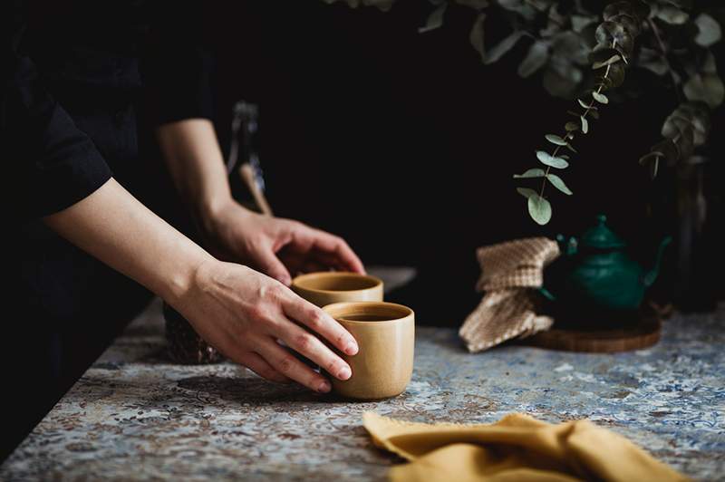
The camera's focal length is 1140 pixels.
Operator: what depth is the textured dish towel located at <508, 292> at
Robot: 5 feet
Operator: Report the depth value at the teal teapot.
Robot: 5 feet
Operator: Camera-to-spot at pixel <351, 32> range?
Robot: 7 feet
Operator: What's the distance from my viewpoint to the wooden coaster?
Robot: 5 feet
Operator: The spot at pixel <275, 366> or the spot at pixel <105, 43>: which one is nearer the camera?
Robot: the spot at pixel <275, 366>
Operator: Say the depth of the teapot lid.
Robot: 5 feet
